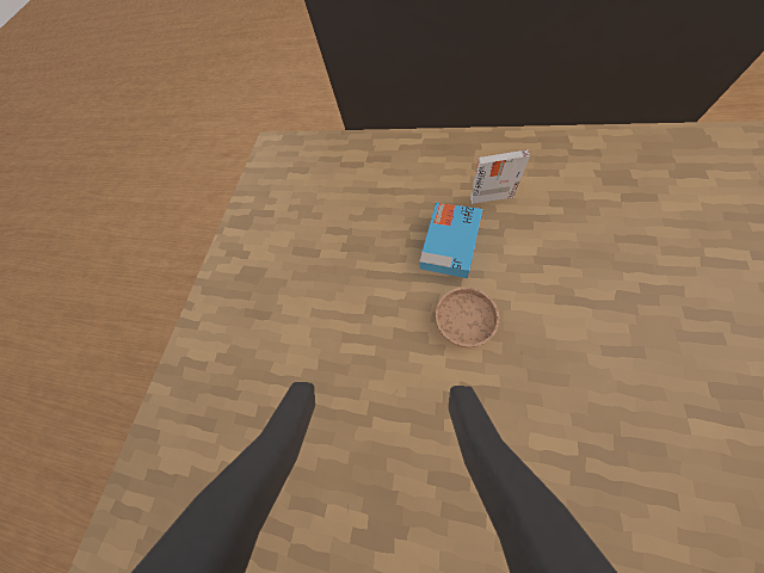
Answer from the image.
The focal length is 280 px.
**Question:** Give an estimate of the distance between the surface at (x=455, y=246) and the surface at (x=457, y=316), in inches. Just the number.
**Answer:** 2.8

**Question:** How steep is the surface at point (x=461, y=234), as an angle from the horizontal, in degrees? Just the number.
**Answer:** 0

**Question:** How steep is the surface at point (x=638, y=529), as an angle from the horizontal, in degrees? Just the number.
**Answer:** 0

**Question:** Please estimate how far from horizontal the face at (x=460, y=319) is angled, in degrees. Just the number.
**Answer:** 0

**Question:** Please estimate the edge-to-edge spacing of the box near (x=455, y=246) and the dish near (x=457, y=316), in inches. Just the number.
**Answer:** 0.6

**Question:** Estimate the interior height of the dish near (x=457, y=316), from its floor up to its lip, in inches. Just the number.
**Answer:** 0.4

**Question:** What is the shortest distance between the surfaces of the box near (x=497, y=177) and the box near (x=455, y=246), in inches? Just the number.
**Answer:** 0.8

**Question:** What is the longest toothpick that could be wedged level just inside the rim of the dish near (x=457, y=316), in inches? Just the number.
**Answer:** 2.1

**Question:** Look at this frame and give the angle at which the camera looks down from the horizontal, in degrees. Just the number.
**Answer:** 66

